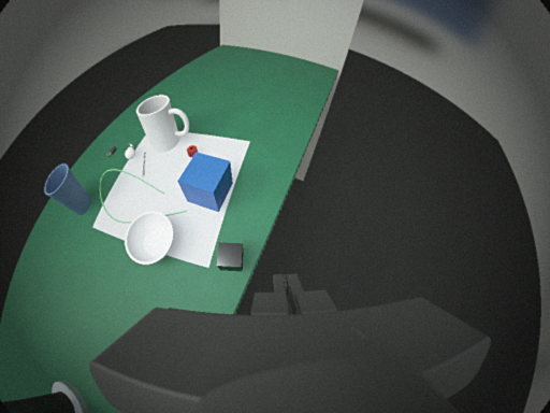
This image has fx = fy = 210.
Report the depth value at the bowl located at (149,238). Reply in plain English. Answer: The bowl located at (149,238) sits about 30.5 centimetres away.
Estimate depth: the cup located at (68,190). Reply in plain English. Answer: Somewhere near 24.5 centimetres.
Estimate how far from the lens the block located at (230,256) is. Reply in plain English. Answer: Depth: 27.9 centimetres.
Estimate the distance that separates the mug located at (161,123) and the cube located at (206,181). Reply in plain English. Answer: Around 17.3 centimetres.
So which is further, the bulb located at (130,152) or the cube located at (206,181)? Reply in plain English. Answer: The bulb lies farther out.
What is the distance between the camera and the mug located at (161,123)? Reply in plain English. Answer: 33.8 centimetres, roughly.
